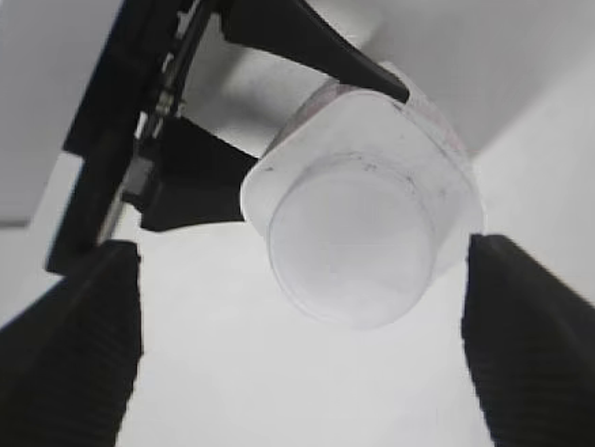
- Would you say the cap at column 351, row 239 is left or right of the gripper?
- Right
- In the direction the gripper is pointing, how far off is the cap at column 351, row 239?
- Approximately 1.4 inches
